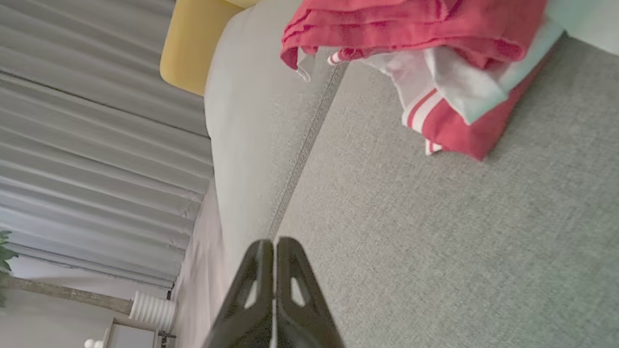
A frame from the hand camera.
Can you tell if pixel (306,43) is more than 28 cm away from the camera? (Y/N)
N
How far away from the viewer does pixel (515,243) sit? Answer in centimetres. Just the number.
16.3
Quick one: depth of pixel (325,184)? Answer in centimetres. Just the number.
34.2
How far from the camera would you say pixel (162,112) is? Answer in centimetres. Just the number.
358.3
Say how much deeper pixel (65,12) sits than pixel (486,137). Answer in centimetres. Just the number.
303.5
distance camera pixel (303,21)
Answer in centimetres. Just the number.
21.4
